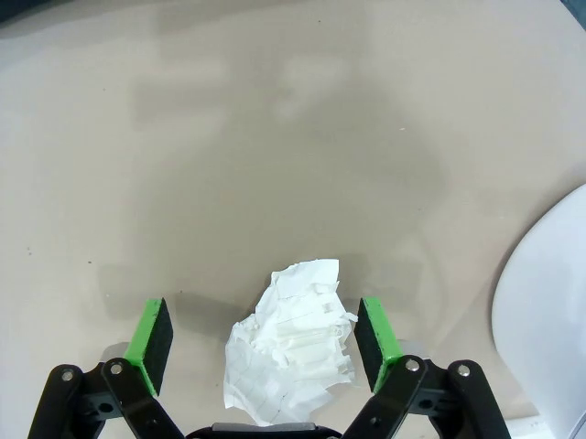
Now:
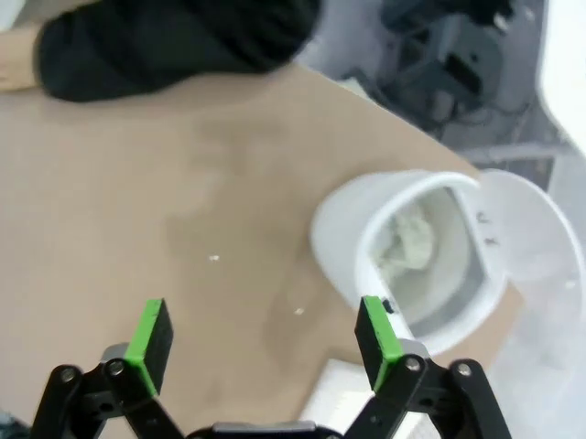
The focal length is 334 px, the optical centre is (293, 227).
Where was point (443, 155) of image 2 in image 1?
out of view
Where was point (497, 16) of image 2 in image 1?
out of view
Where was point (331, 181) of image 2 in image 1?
[543, 189]
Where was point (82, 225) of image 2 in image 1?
[41, 286]
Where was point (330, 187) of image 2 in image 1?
[540, 201]
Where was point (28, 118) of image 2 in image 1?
out of view
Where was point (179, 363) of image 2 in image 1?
out of view
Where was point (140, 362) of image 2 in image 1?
on the gripper
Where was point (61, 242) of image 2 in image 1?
[17, 312]
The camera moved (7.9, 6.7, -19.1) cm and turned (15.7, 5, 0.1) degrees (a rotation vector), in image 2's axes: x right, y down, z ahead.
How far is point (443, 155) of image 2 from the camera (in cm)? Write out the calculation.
In image 1: out of view, so can't triangulate
Estimated depth ≈ 36.0 cm
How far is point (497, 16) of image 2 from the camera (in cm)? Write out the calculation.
In image 1: out of view, so can't triangulate
Estimated depth ≈ 79.5 cm
